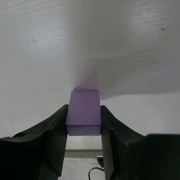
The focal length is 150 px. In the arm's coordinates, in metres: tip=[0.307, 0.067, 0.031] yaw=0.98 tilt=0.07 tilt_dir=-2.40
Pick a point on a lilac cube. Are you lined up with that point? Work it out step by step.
Lilac cube: at (83, 109)
Spot straight below the gripper: (84, 107)
Gap right in the picture ≈ 0.000 m
Gap up in the picture ≈ 0.011 m
Picture right, in the arm's axes = (cos(yaw), sin(yaw)) = (cos(0.98), sin(0.98)) = (0.557, 0.830)
Picture up, in the arm's axes = (-sin(yaw), cos(yaw)) = (-0.830, 0.557)
Move = gap right × picture right + gap up × picture up = 0.000 × (0.557, 0.830) + 0.011 × (-0.830, 0.557) = (-0.009, 0.006) m
Goal = tip + move = (0.307, 0.067) + (-0.009, 0.006) = (0.298, 0.073) m
Length of the move = √((-0.009)² + 0.006²) = 0.011 m
Lined up (within 0.02 m)? 0.011 < 0.02, so yes
